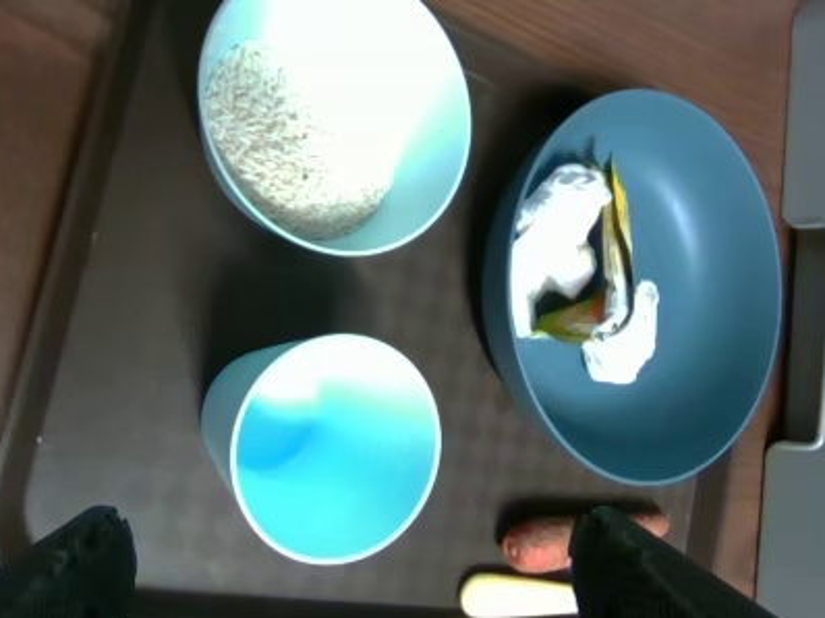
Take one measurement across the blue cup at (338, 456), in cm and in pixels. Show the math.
True size ≈ 7.9 cm
Edge pixels: (278, 346), (387, 545)
Size in the image = √((387 − 278)² + (545 − 346)²) = 227 px
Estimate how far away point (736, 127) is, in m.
0.453
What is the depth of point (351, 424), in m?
0.285
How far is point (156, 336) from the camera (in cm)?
28.0
